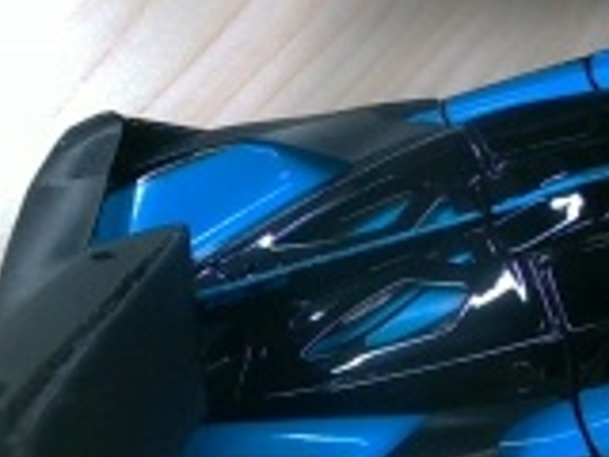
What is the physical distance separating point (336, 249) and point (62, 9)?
111 millimetres

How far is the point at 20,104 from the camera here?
6.80 inches

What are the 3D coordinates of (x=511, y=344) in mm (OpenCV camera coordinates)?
(25, 14, 97)

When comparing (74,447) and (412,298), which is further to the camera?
(412,298)

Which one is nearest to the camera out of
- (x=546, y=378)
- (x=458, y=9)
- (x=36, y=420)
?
(x=36, y=420)

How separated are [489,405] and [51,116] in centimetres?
11.0

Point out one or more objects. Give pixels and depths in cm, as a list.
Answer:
- blue-and-black toy car (527, 337): 9.7 cm

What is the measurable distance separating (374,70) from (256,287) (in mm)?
76

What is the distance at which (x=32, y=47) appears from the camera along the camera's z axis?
182 mm

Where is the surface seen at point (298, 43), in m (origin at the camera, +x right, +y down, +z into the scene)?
(0.000, -0.038, 0.173)

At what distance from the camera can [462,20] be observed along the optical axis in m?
0.17

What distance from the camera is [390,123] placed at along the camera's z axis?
120 millimetres

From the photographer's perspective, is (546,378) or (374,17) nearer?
(546,378)

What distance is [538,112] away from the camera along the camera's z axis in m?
0.12

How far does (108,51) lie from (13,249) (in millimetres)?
89

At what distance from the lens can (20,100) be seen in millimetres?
173

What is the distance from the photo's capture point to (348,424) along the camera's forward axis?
97 mm

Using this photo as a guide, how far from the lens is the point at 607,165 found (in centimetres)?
10.4
